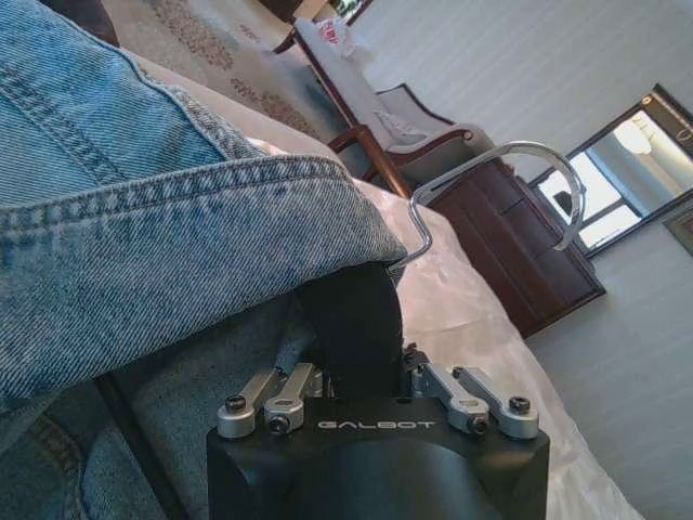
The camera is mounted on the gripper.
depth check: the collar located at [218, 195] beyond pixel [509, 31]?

no

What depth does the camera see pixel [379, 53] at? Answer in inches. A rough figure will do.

155 inches

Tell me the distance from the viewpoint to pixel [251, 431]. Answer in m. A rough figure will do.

0.12 metres

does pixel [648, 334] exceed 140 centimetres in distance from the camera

yes

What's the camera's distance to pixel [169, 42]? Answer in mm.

2285 millimetres

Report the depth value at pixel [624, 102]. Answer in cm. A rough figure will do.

289 centimetres

